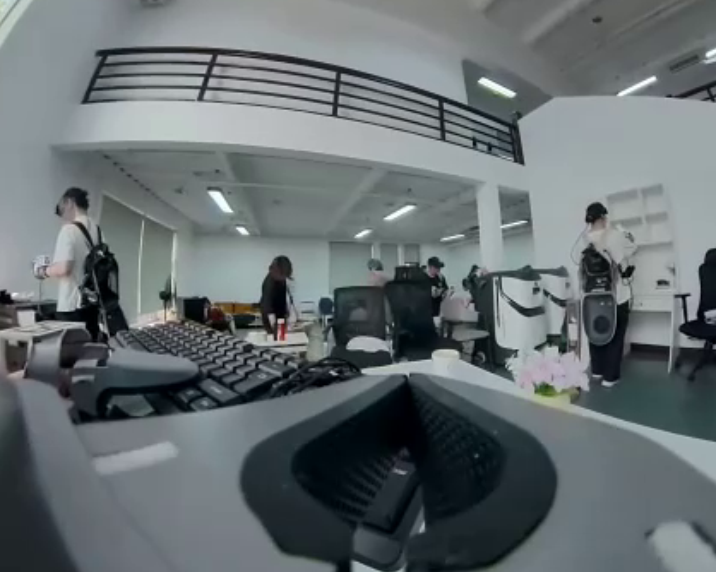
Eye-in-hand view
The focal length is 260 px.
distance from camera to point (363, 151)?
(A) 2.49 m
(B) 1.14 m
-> (A)
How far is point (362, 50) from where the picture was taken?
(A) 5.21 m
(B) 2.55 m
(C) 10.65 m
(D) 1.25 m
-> (B)
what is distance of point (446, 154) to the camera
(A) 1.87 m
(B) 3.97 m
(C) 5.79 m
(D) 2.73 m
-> (D)
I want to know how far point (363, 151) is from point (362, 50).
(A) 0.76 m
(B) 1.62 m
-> (B)
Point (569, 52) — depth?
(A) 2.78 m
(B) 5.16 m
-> (A)
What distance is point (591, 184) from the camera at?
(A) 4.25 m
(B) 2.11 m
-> (B)
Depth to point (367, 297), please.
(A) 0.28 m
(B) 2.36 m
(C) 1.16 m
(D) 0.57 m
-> (B)
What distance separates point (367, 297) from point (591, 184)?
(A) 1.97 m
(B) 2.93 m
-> (B)
